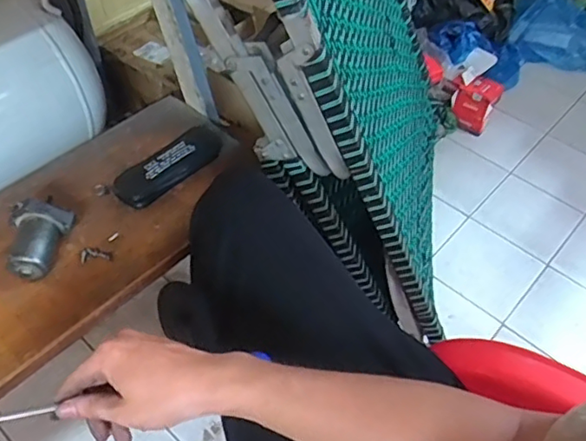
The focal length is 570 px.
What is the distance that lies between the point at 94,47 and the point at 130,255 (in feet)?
2.514

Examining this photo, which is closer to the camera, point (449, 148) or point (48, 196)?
point (48, 196)

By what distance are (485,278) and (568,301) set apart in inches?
6.51

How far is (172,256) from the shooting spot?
0.750 meters

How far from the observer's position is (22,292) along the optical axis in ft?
2.308

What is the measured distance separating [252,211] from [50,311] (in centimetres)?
29.6

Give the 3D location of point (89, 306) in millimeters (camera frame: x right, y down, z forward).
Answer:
(-249, 105, 700)

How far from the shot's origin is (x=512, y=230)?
1294mm

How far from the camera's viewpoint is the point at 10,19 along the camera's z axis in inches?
38.28

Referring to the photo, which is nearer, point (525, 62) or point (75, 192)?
point (75, 192)

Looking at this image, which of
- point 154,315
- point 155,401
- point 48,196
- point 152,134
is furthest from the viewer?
point 154,315

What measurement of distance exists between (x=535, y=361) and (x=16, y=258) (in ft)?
1.895

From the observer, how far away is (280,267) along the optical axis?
56.6 centimetres

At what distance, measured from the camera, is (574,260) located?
1215 millimetres

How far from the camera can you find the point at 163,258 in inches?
29.42

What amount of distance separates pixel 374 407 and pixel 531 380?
144mm

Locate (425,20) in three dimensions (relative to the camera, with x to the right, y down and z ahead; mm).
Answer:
(392, -592, 1691)

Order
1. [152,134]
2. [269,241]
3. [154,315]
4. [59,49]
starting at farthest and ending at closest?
[154,315], [59,49], [152,134], [269,241]

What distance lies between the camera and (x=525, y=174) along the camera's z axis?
1.405 metres

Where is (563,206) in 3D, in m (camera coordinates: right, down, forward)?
(0.627, -0.033, 1.320)

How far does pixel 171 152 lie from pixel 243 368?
0.457 metres

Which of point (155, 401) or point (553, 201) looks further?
point (553, 201)

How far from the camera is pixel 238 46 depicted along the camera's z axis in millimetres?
628
